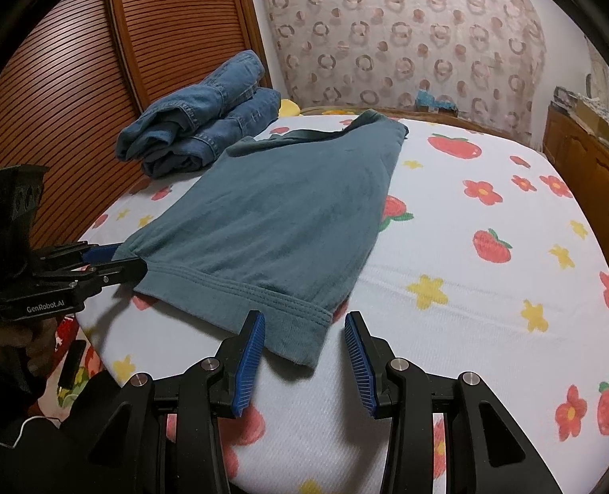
What depth does the camera see the spot at pixel (463, 239) at? 16.7 cm
Where in the image do you see the fruit-and-flower sheet, and how far from the camera (in centimeters)? (485, 262), 14.8 cm
